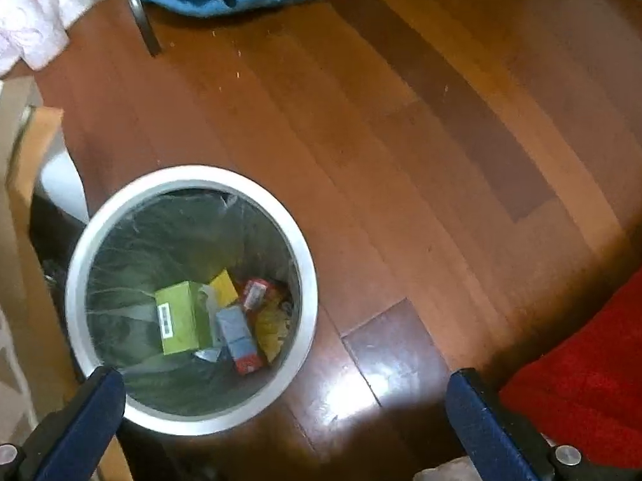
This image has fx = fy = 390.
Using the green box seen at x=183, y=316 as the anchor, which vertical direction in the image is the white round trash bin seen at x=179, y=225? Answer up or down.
up

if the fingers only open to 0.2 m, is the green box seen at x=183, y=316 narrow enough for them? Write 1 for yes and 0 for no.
1

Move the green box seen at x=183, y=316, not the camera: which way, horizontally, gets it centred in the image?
right

